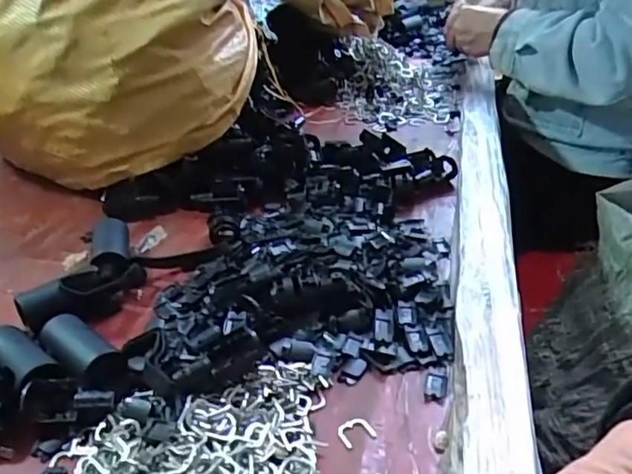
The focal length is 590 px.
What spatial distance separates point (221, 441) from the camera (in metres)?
0.323

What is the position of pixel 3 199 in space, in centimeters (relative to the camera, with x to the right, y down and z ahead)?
(-33.9, -4.1, 64.1)

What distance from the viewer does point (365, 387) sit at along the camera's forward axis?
373mm

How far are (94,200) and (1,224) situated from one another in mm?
91

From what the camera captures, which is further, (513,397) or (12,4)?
(12,4)

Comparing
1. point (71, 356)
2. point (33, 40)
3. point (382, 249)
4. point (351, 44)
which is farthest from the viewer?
point (351, 44)

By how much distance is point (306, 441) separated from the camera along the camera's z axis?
1.092 ft

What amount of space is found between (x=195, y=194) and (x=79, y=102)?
0.135 m

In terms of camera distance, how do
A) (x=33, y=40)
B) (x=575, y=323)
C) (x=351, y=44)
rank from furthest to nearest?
(x=351, y=44), (x=575, y=323), (x=33, y=40)

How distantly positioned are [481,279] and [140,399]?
0.839 feet

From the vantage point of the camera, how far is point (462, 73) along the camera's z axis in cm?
92.5

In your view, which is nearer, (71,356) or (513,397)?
(513,397)

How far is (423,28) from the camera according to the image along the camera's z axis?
1125 mm

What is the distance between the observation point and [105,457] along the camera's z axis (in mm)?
322

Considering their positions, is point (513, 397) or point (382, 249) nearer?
point (513, 397)

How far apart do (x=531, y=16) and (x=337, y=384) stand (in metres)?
0.584

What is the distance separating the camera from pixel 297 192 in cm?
59.2

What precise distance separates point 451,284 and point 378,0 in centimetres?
70.3

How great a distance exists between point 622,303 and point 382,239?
234mm

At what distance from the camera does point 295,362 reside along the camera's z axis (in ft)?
1.239

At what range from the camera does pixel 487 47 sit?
2.728 feet

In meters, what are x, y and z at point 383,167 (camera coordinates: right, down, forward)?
(0.069, -0.072, 0.611)

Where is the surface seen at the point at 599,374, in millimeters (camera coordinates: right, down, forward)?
(250, 121, 521)
